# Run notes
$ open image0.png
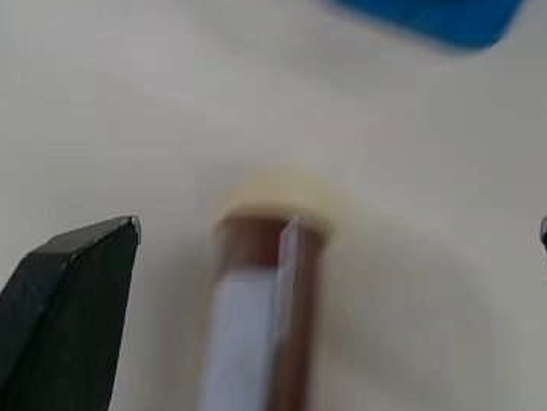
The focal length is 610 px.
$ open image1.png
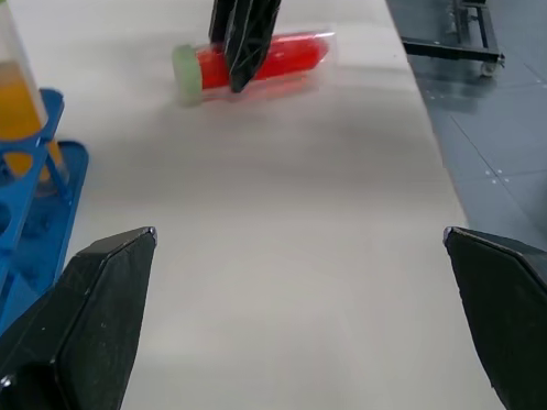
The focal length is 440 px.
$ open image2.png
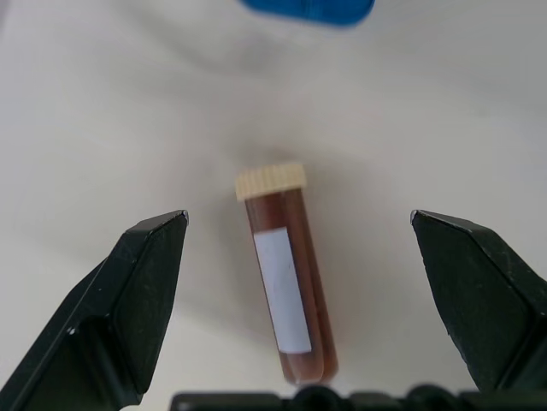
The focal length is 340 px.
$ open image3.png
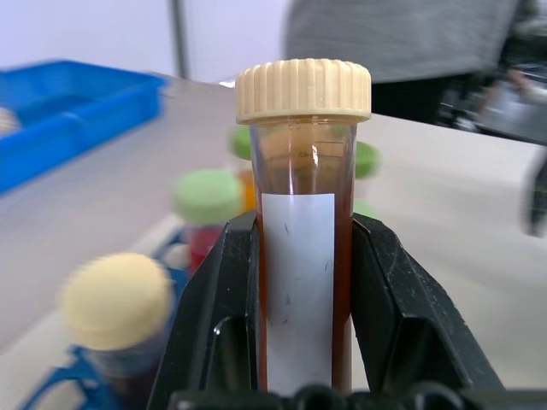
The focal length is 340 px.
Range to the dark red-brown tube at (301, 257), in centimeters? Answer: 7.7 centimetres
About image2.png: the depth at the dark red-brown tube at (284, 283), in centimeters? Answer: 14.6 centimetres
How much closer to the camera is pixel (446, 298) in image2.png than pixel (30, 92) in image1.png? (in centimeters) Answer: 11.8 centimetres
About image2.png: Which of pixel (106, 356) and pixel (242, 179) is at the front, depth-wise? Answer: pixel (106, 356)
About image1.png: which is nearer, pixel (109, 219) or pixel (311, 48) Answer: pixel (109, 219)
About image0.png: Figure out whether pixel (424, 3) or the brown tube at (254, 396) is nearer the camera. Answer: the brown tube at (254, 396)
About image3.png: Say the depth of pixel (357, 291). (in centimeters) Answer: 7.9 centimetres
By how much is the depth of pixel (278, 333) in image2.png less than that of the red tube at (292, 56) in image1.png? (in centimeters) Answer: 16.4 centimetres
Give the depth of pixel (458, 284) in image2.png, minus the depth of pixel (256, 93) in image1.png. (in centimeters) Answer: -24.2 centimetres
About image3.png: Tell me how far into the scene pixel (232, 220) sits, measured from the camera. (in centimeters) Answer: 8.6 centimetres
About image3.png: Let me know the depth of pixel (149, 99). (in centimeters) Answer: 51.5 centimetres
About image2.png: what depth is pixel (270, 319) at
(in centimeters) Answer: 16.4 centimetres
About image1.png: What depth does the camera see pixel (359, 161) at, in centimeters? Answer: 27.1 centimetres
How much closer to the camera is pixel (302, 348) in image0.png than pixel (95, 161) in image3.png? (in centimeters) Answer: 27.7 centimetres
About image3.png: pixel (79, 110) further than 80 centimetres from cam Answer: no
